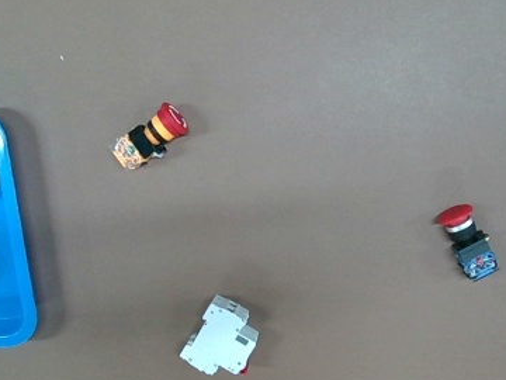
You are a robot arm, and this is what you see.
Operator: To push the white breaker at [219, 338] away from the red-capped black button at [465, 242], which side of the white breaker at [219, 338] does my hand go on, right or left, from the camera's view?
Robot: Right.
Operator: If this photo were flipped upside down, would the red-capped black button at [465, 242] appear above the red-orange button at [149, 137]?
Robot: Yes.
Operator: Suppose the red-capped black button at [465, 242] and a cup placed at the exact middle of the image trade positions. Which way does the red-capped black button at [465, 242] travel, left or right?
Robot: Left.
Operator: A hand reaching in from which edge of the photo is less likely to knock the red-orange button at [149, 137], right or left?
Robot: Right.
